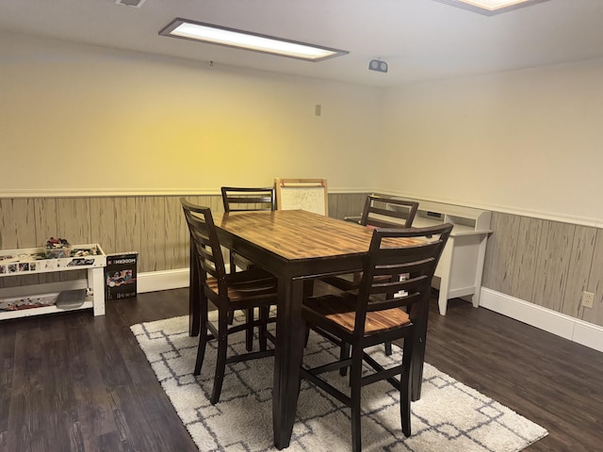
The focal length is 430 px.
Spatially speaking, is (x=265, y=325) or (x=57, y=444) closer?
(x=57, y=444)

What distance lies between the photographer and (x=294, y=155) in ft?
14.7

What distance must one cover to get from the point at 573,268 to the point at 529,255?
346 mm

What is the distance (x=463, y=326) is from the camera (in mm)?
3381

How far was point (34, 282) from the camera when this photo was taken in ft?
11.2

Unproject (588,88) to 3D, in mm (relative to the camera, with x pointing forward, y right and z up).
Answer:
(3102, 2092, 999)

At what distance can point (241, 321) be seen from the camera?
3.25m

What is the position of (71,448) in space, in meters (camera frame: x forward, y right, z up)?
(1.82, -0.99, -0.95)

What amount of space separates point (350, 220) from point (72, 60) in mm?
2996

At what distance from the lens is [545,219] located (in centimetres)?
340

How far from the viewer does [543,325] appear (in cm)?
341

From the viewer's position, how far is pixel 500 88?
3666 mm

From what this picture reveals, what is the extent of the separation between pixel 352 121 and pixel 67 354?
11.8 feet

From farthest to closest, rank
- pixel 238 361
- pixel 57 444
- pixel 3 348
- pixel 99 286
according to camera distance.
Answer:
pixel 99 286 → pixel 3 348 → pixel 238 361 → pixel 57 444

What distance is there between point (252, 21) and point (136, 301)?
2427mm

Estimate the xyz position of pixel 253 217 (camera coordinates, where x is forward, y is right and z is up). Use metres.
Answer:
(2.95, -0.33, 0.06)

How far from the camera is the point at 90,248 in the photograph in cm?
351

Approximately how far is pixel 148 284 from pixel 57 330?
949 millimetres

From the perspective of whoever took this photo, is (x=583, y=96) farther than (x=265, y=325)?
Yes

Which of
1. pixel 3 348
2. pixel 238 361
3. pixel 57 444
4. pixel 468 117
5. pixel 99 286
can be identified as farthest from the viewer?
pixel 468 117

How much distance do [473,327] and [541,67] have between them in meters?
2.12

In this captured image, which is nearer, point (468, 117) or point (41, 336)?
point (41, 336)

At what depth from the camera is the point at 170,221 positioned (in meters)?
3.91
